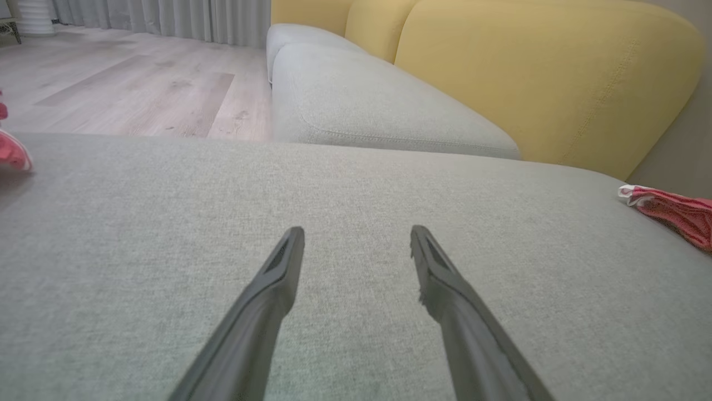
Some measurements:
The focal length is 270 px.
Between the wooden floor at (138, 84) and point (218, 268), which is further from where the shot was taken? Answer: The wooden floor at (138, 84)
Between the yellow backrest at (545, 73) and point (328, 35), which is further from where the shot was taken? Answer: Point (328, 35)
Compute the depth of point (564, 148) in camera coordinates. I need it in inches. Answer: Roughly 24.3 inches
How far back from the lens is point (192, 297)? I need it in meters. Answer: Roughly 0.132 meters
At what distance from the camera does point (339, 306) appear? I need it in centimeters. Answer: Roughly 14.3 centimeters
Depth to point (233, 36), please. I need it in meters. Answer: Roughly 2.899 meters
